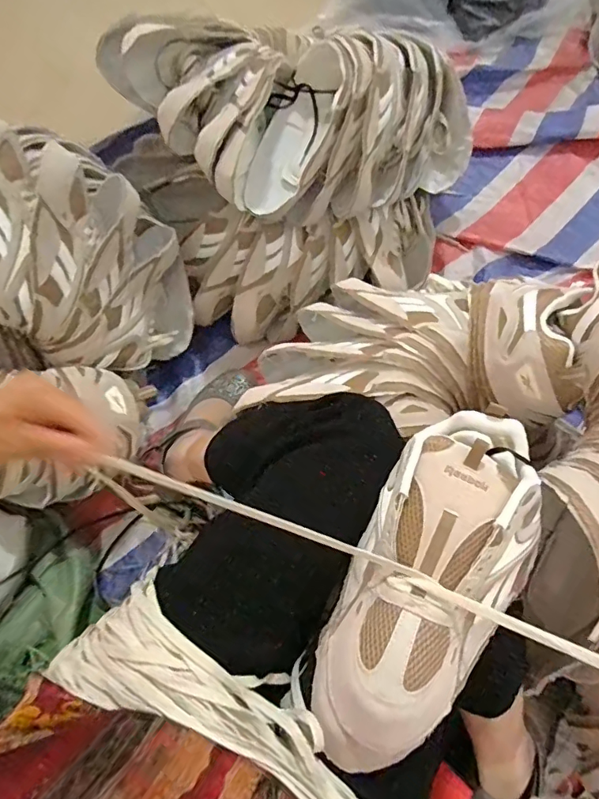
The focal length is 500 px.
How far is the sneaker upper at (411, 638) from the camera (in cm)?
38.1
